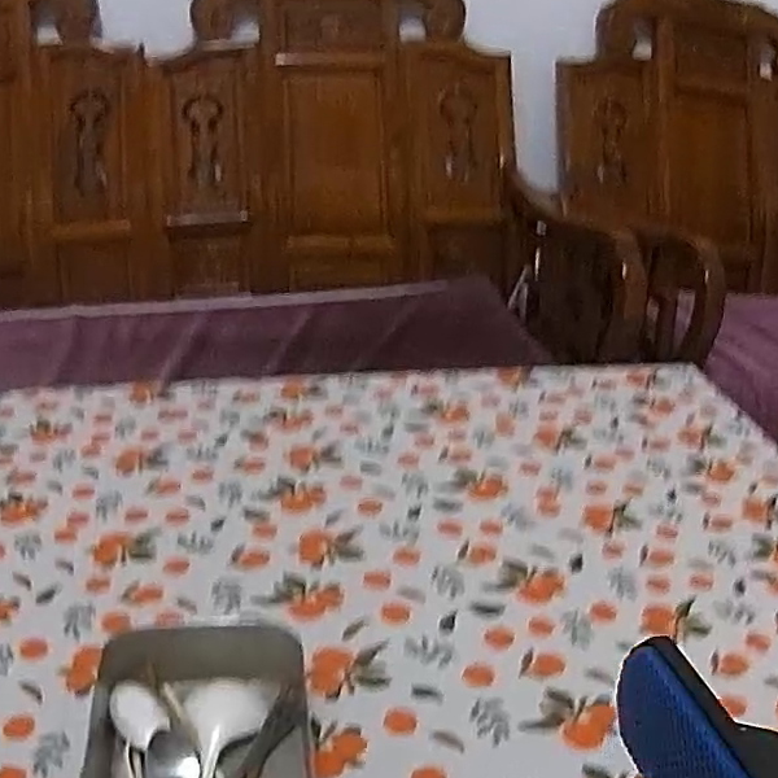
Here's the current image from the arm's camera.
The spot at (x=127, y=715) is 33 millimetres above the table.
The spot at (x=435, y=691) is 0 millimetres above the table.
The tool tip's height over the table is 302 millimetres.
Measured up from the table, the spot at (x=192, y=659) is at 27 millimetres.
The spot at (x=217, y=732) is 19 millimetres above the table.
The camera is 396 millimetres above the table.
